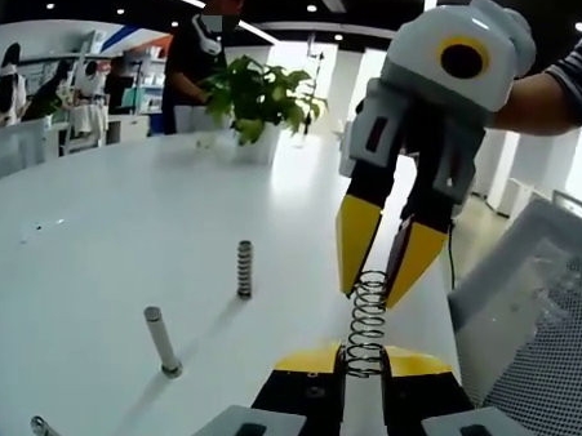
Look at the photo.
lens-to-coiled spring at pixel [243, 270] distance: 25.0 cm
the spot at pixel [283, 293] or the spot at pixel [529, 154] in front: the spot at pixel [283, 293]
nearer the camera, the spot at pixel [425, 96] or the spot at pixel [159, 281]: the spot at pixel [425, 96]
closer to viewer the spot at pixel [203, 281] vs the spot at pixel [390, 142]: the spot at pixel [390, 142]
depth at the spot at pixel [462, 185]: 13.0 cm
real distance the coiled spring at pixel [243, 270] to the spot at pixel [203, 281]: 5.8 cm
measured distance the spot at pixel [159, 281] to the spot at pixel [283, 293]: 13.5 cm
